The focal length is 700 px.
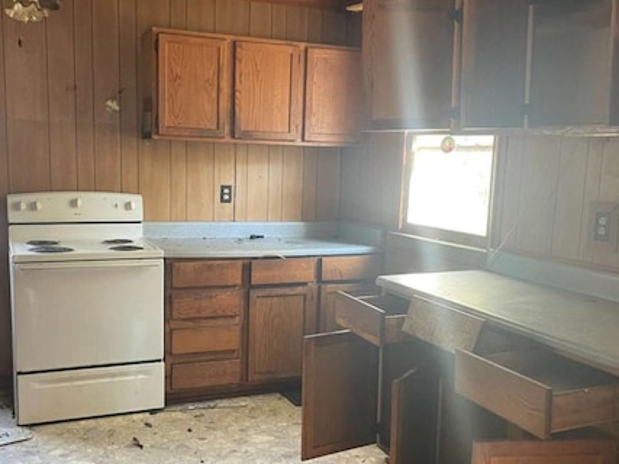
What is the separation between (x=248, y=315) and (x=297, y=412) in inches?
23.2

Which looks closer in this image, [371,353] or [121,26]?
[371,353]

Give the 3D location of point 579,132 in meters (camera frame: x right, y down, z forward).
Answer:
(0.87, -0.32, 2.32)

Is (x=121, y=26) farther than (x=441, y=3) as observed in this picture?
Yes

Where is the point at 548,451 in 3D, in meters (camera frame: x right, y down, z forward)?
(0.65, 0.59, 1.88)

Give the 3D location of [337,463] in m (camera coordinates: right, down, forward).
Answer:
(0.12, 1.03, 3.06)

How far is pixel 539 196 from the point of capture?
9.58 ft

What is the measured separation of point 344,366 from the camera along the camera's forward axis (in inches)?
113

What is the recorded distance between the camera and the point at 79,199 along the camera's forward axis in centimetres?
386

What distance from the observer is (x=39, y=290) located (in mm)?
3290

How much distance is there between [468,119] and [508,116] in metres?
0.16

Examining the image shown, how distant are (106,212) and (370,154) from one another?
5.32 ft

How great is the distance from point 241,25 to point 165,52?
2.26ft

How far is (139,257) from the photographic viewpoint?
3.47 m

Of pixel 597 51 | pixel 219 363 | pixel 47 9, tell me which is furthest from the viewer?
pixel 219 363

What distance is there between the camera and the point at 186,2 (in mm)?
4106

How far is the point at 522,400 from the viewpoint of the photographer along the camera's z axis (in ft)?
6.25

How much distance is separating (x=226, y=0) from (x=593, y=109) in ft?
7.92

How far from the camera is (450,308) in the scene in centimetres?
246

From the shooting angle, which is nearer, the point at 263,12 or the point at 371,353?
the point at 371,353

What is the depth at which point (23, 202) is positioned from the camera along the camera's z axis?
3725 millimetres

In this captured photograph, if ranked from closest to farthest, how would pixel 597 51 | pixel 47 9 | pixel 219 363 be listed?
1. pixel 597 51
2. pixel 47 9
3. pixel 219 363

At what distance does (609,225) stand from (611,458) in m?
0.97
